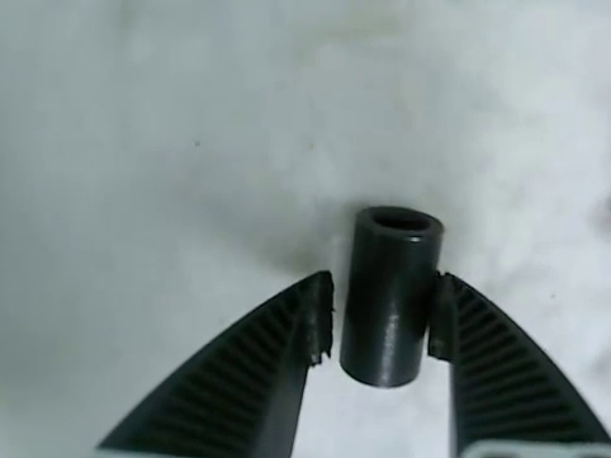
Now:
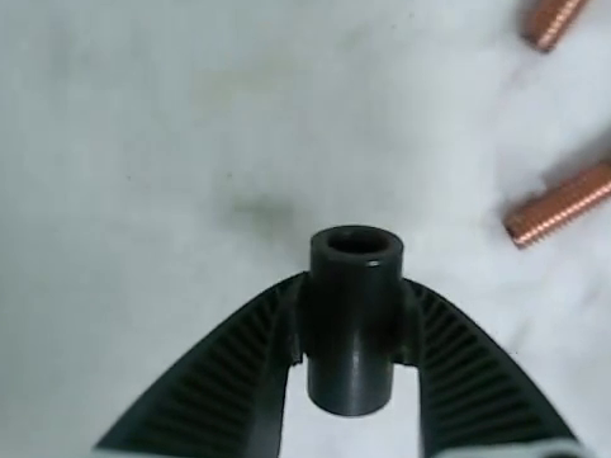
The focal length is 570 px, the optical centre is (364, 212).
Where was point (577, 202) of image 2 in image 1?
out of view
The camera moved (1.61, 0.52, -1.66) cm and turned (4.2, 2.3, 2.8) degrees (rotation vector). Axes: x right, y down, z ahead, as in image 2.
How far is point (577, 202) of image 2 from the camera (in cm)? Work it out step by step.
In image 1: out of view, so can't triangulate
Depth by eye ≈ 13.7 cm
